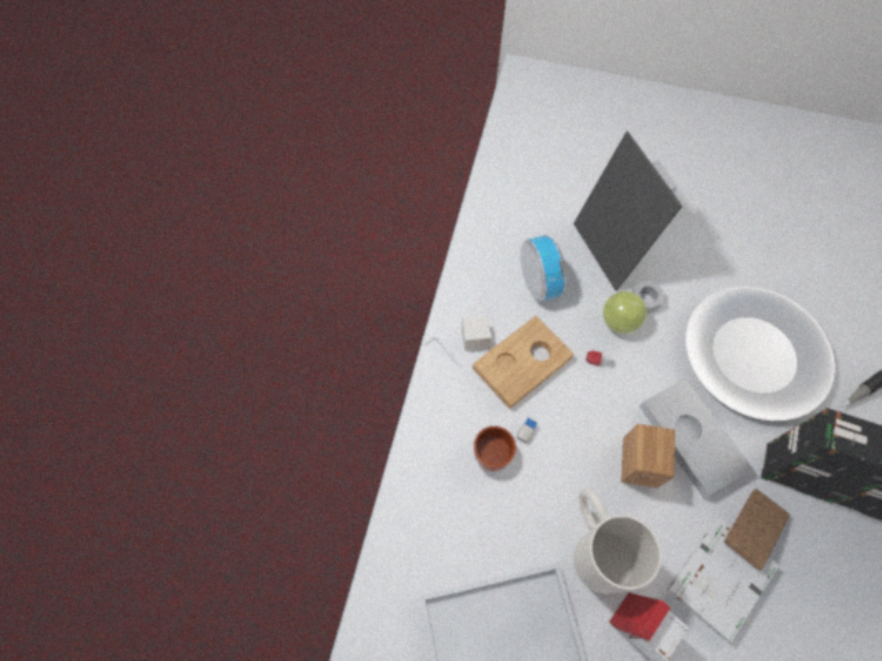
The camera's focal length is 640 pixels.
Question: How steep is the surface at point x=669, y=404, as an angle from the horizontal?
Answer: About 0 deg.

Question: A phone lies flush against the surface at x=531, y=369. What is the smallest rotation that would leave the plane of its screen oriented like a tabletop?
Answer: About 0 deg.

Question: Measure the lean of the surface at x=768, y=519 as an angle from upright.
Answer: About 77 deg.

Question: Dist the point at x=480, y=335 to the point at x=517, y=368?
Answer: About 0.064m.

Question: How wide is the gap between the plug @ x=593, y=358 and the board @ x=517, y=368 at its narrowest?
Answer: About 0.017m.

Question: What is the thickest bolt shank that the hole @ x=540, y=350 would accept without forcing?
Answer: About 0.028m.

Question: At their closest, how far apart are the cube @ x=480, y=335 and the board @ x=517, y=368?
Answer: About 0.008m.

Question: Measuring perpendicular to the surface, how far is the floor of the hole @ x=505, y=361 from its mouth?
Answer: About 0.006m.

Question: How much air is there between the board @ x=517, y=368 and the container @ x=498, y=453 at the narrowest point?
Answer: About 0.036m.

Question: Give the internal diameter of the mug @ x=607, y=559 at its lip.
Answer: About 0.068m.

